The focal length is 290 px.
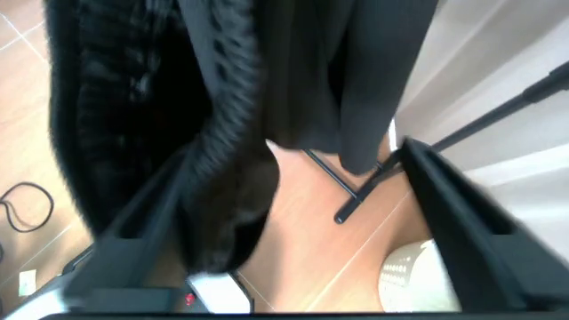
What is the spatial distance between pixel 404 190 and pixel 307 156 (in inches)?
16.34

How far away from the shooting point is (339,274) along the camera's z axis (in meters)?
1.077

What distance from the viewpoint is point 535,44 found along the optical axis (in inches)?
22.98

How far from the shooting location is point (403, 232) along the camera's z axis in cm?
112.6

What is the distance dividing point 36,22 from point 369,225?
1.621 m

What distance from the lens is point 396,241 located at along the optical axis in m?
1.117

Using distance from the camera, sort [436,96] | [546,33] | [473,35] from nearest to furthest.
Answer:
[546,33]
[473,35]
[436,96]

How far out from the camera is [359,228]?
3.684 ft

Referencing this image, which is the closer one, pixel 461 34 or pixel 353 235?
pixel 461 34

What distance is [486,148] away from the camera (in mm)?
887

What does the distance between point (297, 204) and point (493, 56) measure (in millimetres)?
762

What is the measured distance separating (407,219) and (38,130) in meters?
1.473

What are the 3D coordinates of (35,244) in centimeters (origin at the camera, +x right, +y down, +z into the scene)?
(-86.0, 29.3, 99.0)

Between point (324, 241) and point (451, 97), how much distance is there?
652mm

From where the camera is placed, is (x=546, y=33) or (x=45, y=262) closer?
(x=546, y=33)

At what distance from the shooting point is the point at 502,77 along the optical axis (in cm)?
69.1

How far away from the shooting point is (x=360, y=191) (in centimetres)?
113.2

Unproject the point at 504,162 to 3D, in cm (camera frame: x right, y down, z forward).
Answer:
(67.2, 0.5, 87.2)

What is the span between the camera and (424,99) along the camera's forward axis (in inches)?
39.10

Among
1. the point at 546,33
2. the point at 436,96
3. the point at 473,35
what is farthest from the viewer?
the point at 436,96

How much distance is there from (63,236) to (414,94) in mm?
1351

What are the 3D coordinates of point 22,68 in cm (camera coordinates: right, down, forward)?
(-105.2, -36.9, 115.2)
